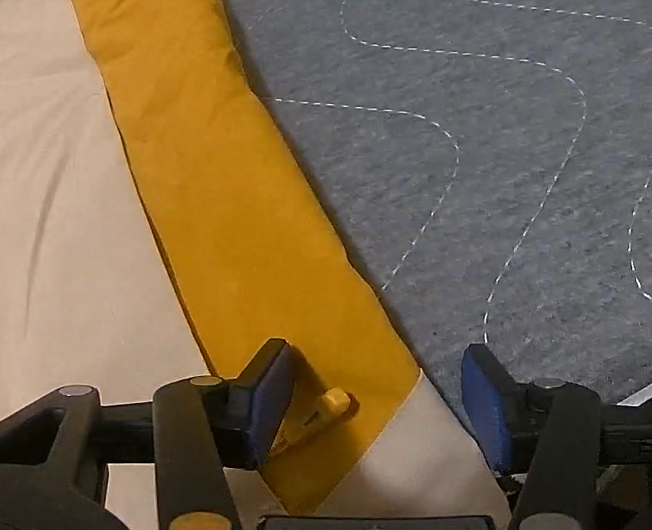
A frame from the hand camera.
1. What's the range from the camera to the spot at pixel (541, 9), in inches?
Estimated at 8.6 in.
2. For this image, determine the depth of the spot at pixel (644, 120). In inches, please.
I'd estimate 7.4 in.
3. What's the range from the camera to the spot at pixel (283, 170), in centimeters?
Its depth is about 19.2 cm.
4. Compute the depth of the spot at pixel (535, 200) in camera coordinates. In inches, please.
That's 7.4 in.
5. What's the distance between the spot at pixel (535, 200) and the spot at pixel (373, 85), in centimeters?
They're about 7.8 cm apart.
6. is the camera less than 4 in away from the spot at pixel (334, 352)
no
